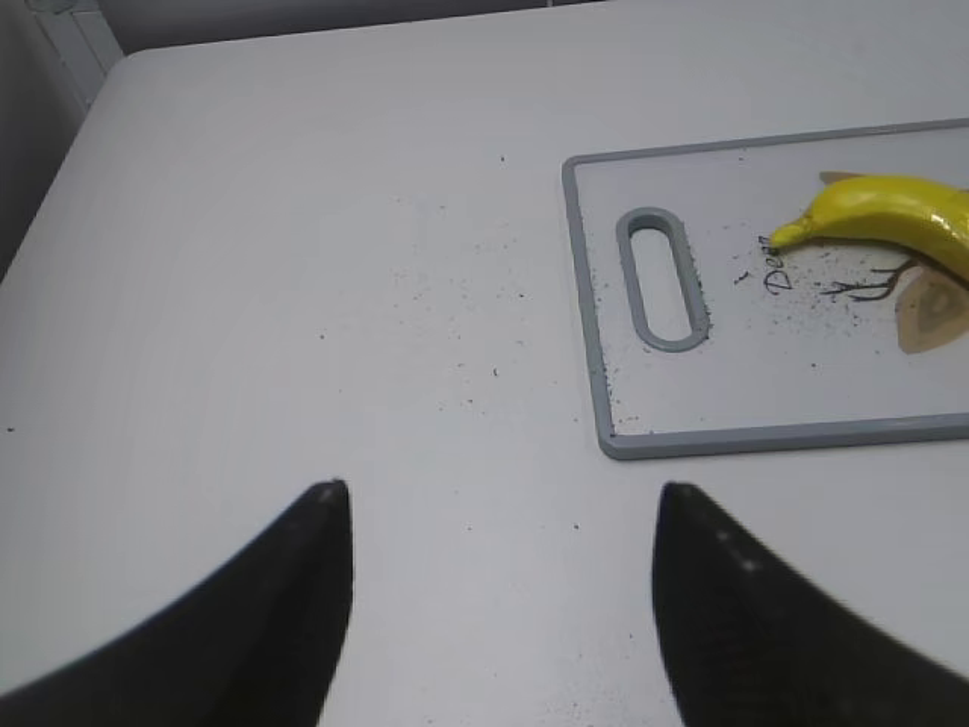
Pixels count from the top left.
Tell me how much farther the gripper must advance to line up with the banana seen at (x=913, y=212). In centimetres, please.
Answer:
Roughly 30.6 centimetres ahead of the tips.
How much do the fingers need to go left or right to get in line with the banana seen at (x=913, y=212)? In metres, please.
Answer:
It's 0.227 metres to the right.
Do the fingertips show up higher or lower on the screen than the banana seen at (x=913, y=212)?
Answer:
The fingertips are lower in the shot.
